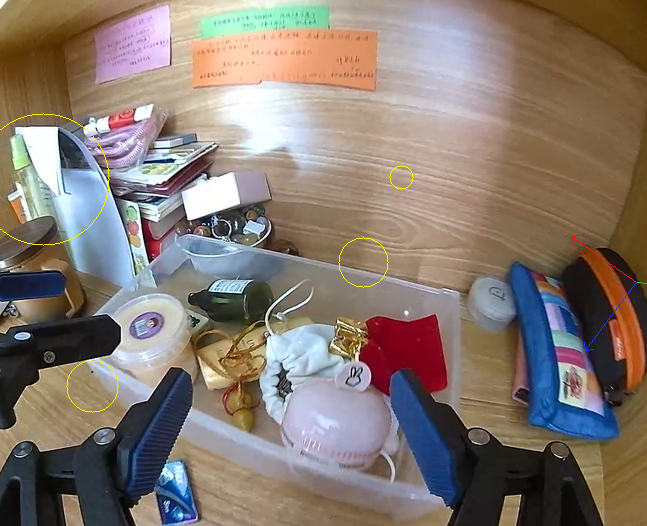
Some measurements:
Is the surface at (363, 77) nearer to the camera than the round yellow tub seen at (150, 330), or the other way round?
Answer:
the round yellow tub seen at (150, 330)
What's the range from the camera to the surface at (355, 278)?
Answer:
approximately 250 mm
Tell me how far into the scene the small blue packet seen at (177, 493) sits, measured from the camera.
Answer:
approximately 147 mm
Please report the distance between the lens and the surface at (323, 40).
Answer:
approximately 251 mm
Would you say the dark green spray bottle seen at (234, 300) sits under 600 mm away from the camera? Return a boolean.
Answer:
true
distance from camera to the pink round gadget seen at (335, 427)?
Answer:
approximately 140 mm
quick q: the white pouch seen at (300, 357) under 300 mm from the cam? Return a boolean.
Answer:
true
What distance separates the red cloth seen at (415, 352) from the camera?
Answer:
approximately 203 mm
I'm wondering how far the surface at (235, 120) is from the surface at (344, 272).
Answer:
approximately 219 mm
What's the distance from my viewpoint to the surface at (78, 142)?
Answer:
approximately 203 mm
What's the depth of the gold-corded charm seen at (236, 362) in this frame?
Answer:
approximately 219 mm
